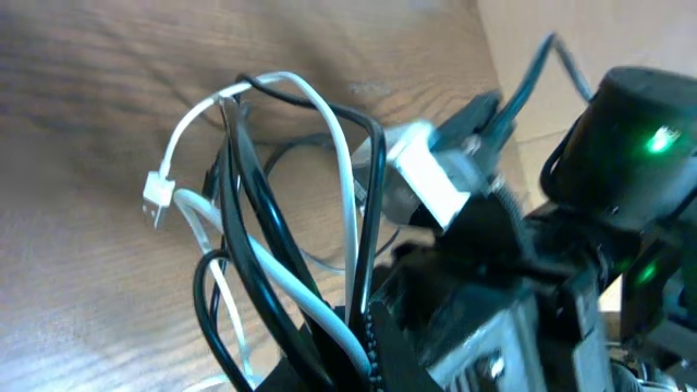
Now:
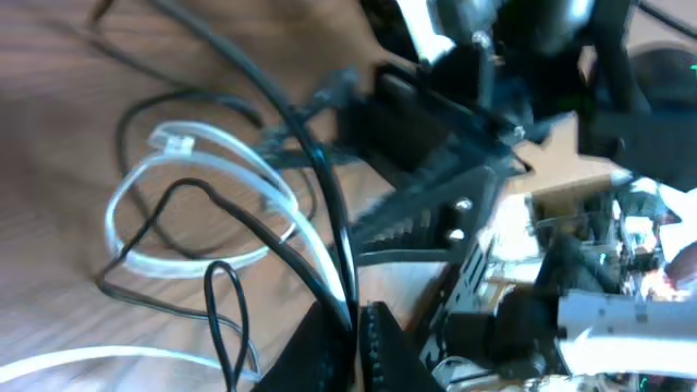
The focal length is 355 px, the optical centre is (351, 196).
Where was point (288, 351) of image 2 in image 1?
on the gripper
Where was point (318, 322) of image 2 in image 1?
on the gripper
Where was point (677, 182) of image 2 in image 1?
moved
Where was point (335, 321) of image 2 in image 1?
on the gripper
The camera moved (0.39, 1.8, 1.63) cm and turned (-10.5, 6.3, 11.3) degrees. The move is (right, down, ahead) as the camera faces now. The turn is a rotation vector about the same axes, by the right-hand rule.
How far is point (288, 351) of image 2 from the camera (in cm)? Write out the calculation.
Same point in image 1: it moves with the camera, so can't triangulate
Estimated depth ≈ 6.7 cm
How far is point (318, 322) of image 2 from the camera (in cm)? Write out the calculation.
Same point in image 1: it moves with the camera, so can't triangulate
Estimated depth ≈ 7.9 cm
